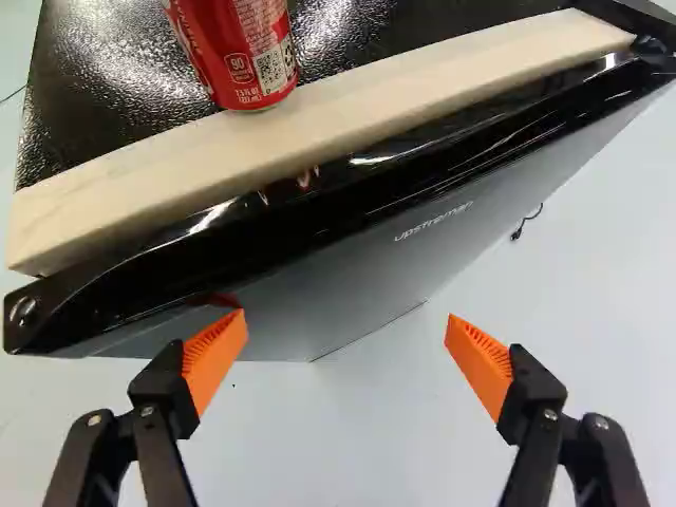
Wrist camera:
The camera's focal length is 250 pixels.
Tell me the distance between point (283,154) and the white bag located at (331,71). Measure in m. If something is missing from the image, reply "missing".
missing
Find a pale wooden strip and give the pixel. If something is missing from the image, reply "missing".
(349,105)
